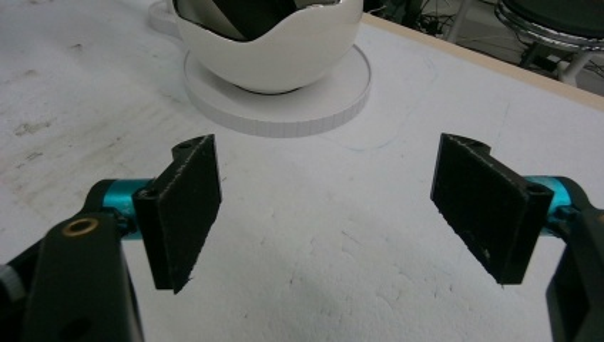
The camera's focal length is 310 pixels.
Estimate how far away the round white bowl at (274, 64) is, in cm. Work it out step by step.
Actual size ≈ 11.3 cm
Opposite edges: (187, 47), (351, 47)
Apparent size = 351 - 187 = 164 px
Depth = focal length × actual size / apparent size = 310 × 11.3 / 164 = 21.4 cm
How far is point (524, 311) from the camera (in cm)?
16.0
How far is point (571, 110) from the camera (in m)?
0.29
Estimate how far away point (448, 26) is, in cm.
174.9
